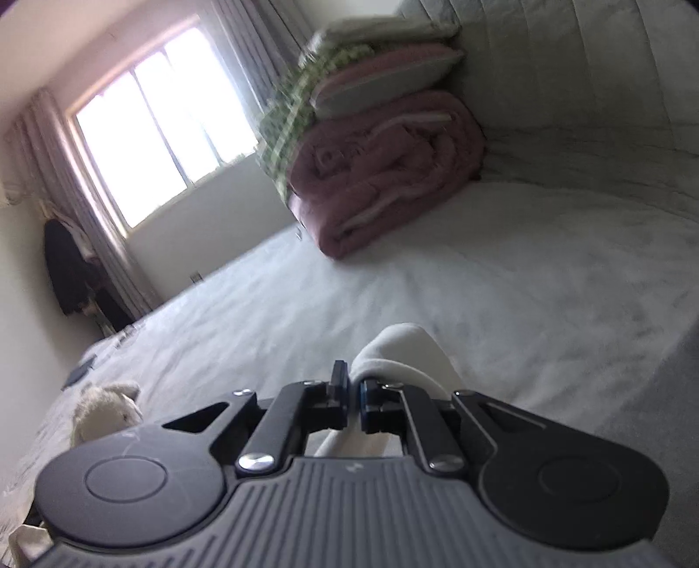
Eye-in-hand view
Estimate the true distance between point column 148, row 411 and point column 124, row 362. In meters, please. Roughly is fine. 0.55 metres.
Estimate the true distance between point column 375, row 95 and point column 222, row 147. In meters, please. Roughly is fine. 1.96 metres.
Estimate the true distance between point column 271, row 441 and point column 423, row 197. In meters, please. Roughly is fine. 0.74 metres.
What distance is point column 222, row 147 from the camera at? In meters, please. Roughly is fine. 2.18 metres.
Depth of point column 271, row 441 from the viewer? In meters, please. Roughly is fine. 0.06 metres.
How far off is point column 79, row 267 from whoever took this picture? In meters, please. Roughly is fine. 1.76 metres.
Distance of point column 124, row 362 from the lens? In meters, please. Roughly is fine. 0.92 metres.
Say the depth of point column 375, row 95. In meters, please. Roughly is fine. 0.65 metres.
